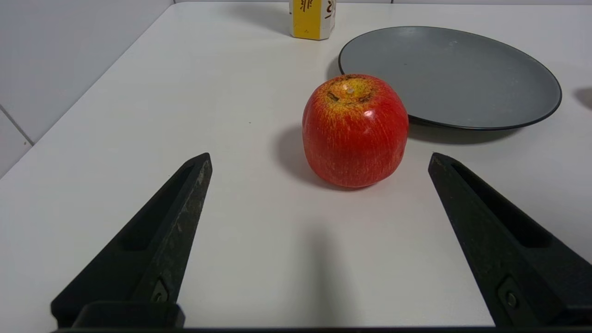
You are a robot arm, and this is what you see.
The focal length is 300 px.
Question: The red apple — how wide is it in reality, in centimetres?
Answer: approximately 7.2 cm

